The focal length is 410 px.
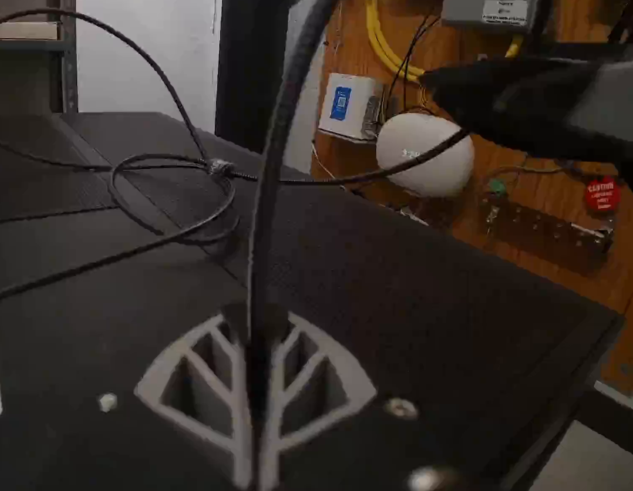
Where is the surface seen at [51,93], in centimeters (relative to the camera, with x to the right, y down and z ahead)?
(-95.2, -54.8, 128.4)

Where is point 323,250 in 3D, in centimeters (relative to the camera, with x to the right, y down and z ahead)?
(0.5, 0.3, 23.0)

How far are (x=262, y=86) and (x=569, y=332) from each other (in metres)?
1.59

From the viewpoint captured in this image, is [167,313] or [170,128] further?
[170,128]

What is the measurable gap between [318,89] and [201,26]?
60.2cm

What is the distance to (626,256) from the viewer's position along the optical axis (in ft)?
2.94

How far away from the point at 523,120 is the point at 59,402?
0.14m

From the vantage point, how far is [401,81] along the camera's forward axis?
122.6cm

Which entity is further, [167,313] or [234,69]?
[234,69]

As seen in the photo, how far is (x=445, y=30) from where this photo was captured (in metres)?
1.08

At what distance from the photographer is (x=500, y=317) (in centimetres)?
19.2

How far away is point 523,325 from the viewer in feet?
0.62

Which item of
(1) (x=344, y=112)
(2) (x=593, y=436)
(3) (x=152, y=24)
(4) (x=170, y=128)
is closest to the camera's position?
(4) (x=170, y=128)

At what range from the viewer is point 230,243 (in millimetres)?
220

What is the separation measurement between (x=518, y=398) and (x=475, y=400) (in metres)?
0.02

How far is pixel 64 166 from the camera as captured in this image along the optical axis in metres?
0.30

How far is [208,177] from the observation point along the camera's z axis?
32.4 cm

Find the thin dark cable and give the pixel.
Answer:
[214, 167]
